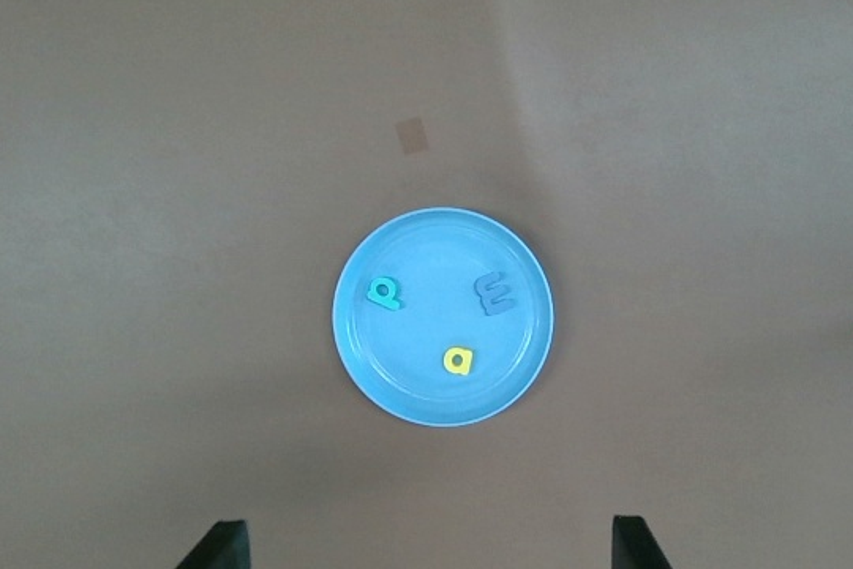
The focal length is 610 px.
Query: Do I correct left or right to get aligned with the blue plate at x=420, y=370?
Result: Left
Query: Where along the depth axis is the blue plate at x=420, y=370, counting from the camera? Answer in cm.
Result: 57.3 centimeters
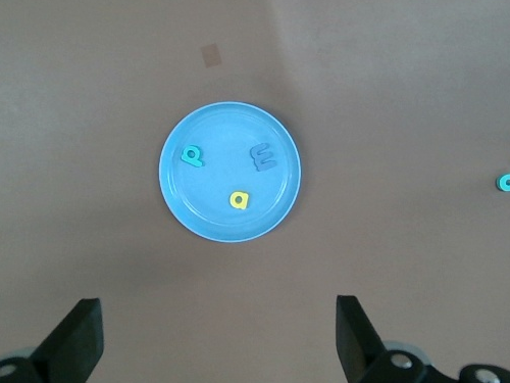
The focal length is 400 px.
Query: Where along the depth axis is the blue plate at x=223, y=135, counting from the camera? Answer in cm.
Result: 56.6 centimeters
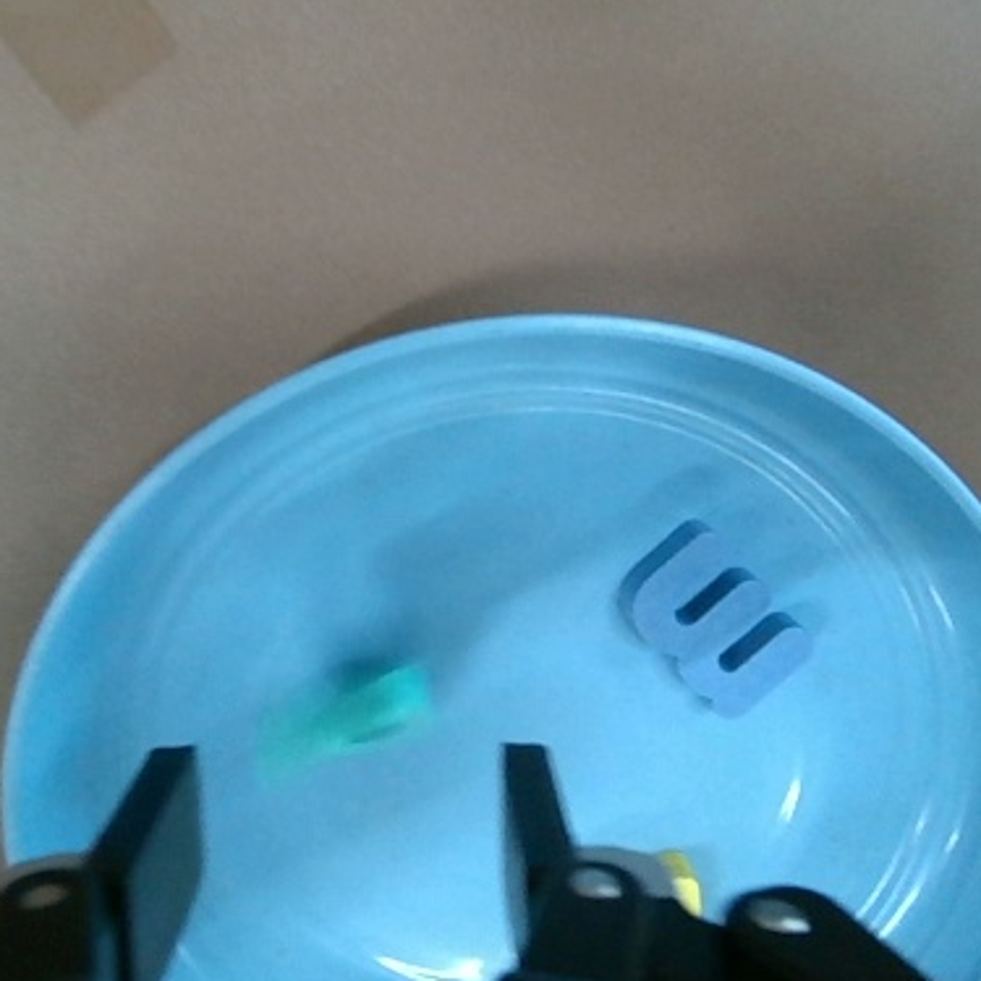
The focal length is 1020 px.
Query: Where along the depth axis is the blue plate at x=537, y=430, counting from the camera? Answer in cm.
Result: 18.5 centimeters
